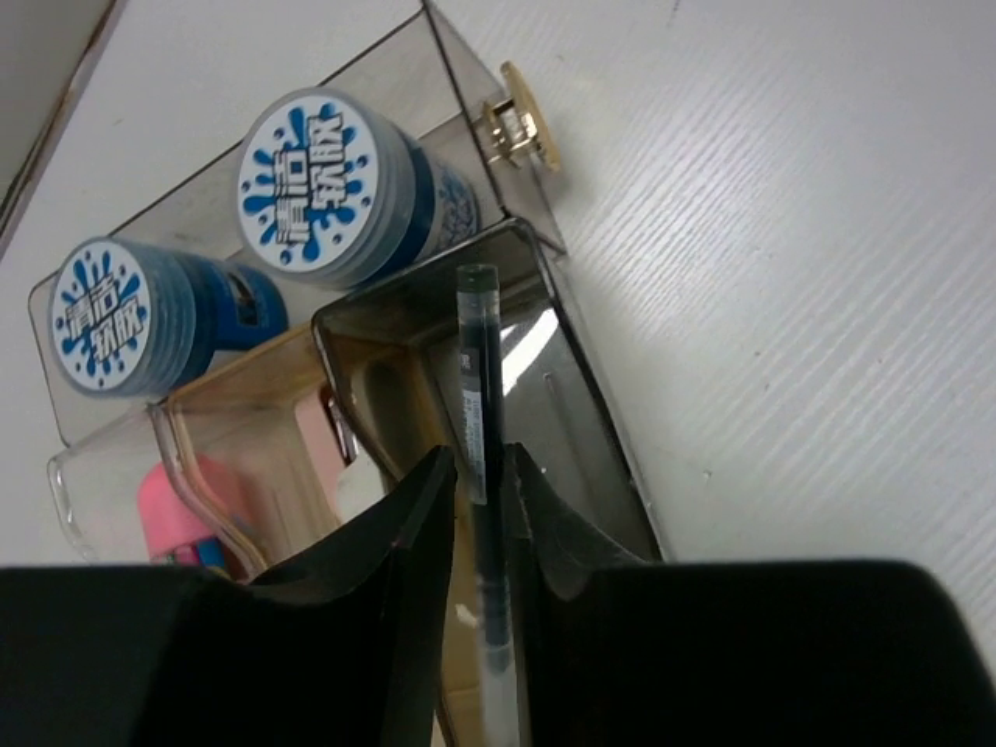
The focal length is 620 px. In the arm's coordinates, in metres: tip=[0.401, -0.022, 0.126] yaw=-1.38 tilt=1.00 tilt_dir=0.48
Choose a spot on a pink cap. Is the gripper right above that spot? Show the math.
Pink cap: at (171, 528)
Spot straight below the gripper: (479, 457)
Offset right in the image ≈ -0.172 m
Offset up in the image ≈ -0.036 m
Image right, in the arm's axes = (cos(yaw), sin(yaw)) = (cos(-1.38), sin(-1.38)) = (0.190, -0.982)
Image up, in the arm's axes = (-sin(yaw), cos(yaw)) = (0.982, 0.190)
Move = offset right · image right + offset up · image up = -0.172 · (0.190, -0.982) + (-0.036) · (0.982, 0.190) = (-0.068, 0.162) m
Goal = tip + move = (0.401, -0.022) + (-0.068, 0.162) = (0.333, 0.140) m
Distance to move = √((-0.068)² + 0.162²) = 0.176 m
Lined up (within 0.02 m)? 0.176 ≥ 0.02, so no
